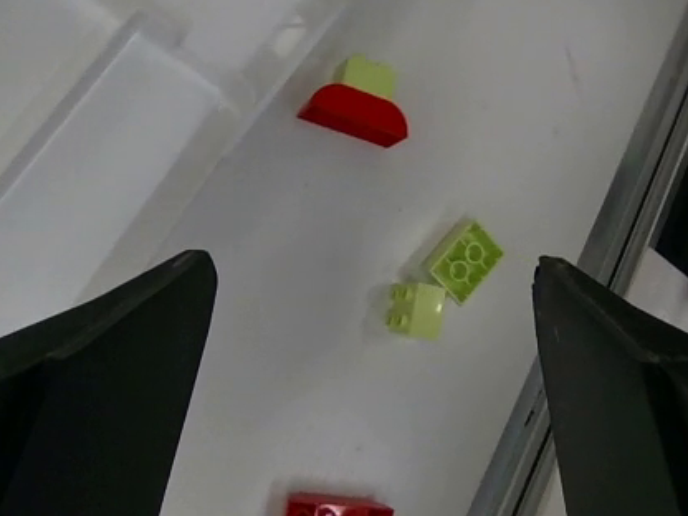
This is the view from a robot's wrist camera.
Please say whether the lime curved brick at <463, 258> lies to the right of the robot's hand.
yep

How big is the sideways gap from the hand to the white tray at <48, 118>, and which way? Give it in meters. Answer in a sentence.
Measured sideways from the fingers, the position of the white tray at <48, 118> is 0.177 m left.

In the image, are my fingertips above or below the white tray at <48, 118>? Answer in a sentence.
The fingertips appear below the white tray at <48, 118> in the image.

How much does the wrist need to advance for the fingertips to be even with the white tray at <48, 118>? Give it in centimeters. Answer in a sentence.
The gripper's remaining advance to be level with the white tray at <48, 118> is 16.6 cm.

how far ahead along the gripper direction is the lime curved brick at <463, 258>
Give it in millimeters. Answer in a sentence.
Along the tool axis, the lime curved brick at <463, 258> sits beyond the tool tip by 151 mm.

